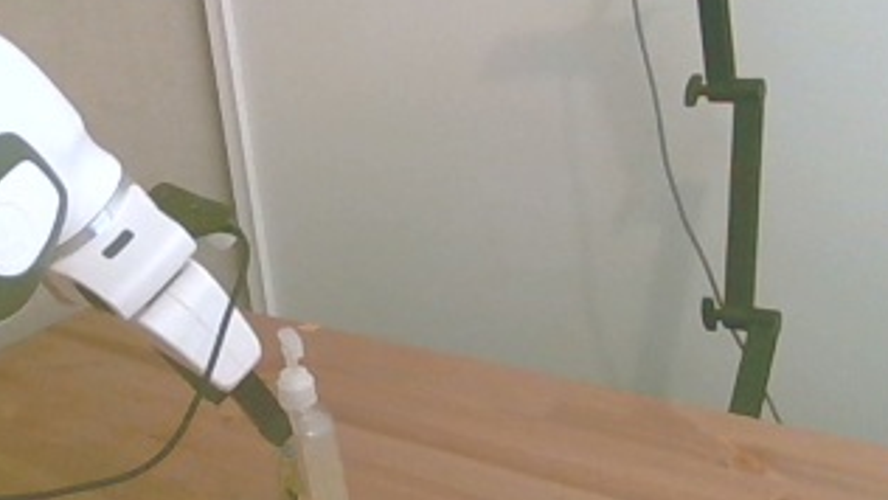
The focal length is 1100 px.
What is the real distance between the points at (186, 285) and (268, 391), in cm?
12.7
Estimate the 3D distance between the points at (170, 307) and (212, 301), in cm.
2.6
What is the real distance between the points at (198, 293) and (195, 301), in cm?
0.5
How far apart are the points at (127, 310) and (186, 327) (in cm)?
3.7
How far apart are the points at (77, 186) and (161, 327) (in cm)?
9.8
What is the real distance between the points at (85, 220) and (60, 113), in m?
0.066
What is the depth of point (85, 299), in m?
0.682
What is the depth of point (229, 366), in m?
0.669
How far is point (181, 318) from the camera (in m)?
0.653
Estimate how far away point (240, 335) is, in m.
0.671
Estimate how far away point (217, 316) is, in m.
0.662
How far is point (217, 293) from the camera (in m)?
0.662
